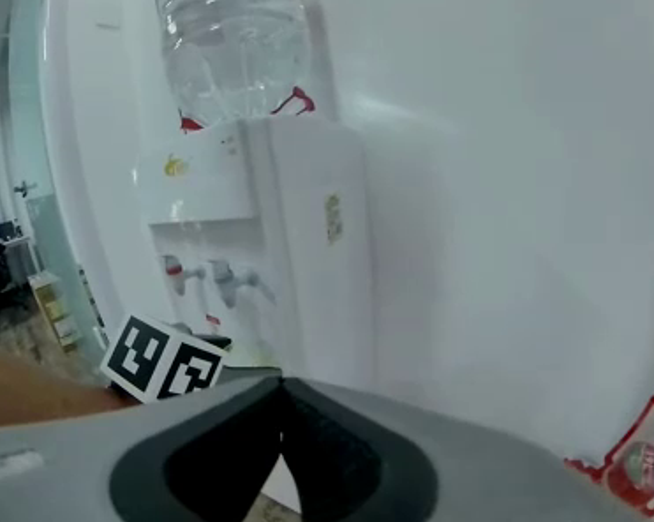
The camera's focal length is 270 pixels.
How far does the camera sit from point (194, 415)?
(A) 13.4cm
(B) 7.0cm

B

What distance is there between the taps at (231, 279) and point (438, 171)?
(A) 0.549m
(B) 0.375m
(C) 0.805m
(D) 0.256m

B

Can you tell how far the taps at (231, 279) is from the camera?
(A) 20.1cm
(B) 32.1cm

B

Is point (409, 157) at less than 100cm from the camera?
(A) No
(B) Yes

B

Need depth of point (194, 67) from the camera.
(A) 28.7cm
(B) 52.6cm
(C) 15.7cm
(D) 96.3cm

A

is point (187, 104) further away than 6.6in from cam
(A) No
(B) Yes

B

